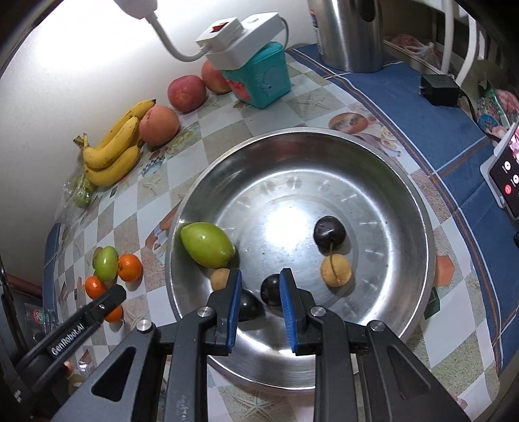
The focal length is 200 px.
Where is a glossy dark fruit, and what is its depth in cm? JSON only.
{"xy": [328, 230], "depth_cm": 15.1}
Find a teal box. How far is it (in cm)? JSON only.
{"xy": [262, 80], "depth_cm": 21.2}
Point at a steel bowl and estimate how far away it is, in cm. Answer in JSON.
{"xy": [267, 191], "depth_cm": 20.4}
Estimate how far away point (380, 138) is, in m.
0.183
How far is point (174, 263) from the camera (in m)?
0.177
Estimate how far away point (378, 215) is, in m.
0.159
